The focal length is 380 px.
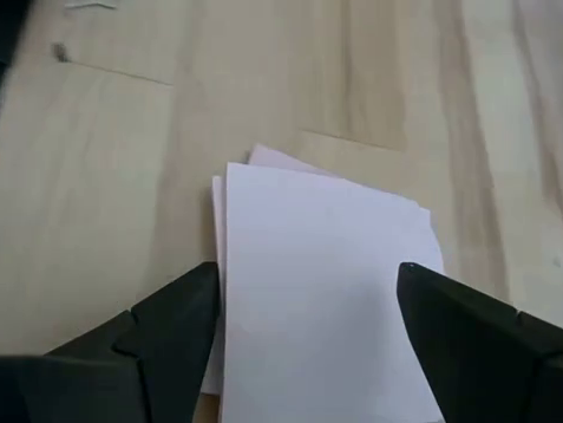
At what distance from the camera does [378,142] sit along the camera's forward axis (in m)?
0.139

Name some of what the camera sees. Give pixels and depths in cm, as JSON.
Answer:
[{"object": "desk", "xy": [386, 80], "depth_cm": 14.9}]

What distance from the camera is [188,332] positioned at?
7.8cm

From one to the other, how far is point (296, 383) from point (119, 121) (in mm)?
84

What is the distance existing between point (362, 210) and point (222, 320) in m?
0.058

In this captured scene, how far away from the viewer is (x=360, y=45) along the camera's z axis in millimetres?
146

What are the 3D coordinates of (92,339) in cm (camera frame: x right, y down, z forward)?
(-3.2, 2.2, 6.3)

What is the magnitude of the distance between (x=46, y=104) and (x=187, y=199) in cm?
4.0

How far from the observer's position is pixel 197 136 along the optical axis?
0.106 metres

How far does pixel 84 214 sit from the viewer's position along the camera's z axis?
0.089 m

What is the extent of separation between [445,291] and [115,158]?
0.083 m

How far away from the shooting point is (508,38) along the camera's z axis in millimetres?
200

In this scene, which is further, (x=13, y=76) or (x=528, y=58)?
(x=528, y=58)

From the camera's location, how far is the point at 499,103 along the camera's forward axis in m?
0.182

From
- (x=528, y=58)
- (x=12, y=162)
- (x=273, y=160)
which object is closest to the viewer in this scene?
(x=12, y=162)

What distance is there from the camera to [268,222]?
0.110 m

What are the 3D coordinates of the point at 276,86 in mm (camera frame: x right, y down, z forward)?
(-2, -40, 123)

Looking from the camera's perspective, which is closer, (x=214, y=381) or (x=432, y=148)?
(x=214, y=381)
